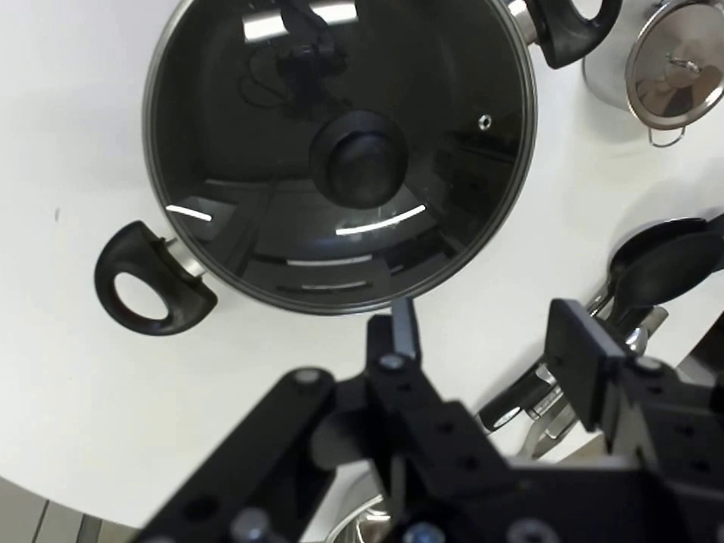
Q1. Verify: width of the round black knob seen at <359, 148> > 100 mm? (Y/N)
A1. N

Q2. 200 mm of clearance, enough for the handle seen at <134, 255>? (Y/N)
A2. Y

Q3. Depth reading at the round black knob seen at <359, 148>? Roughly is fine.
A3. 291 mm

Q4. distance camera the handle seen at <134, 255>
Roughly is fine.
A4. 360 mm

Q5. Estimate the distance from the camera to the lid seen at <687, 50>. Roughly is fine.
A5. 415 mm

